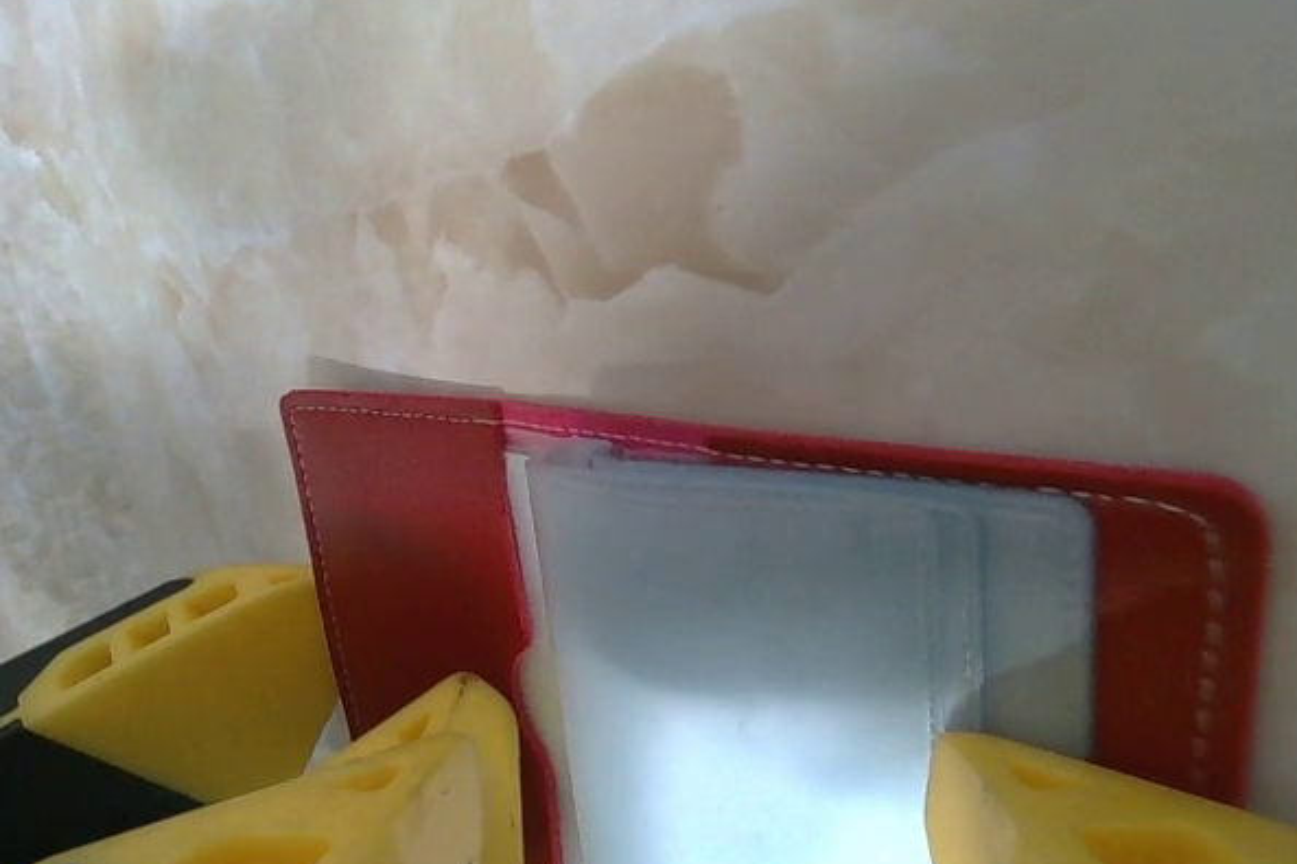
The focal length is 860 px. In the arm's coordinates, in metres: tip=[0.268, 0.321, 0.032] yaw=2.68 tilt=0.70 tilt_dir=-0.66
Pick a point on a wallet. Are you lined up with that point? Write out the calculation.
Wallet: at (735, 626)
Where the gripper would land if lowered vertically: (781, 714)
Error right in the image ≈ -0.006 m
Error up in the image ≈ 0.010 m
Image right, in the arm's axes = (cos(yaw), sin(yaw)) = (cos(2.68), sin(2.68)) = (-0.895, 0.445)
Image up, in the arm's axes = (-sin(yaw), cos(yaw)) = (-0.445, -0.895)
Move = error right × image right + error up × image up = -0.006 × (-0.895, 0.445) + 0.010 × (-0.445, -0.895) = (0.001, -0.012) m
Goal = tip + move = (0.268, 0.321) + (0.001, -0.012) = (0.269, 0.309) m
Length of the move = √(0.001² + (-0.012)²) = 0.012 m
Lined up (within 0.02 m)? 0.012 < 0.02, so yes
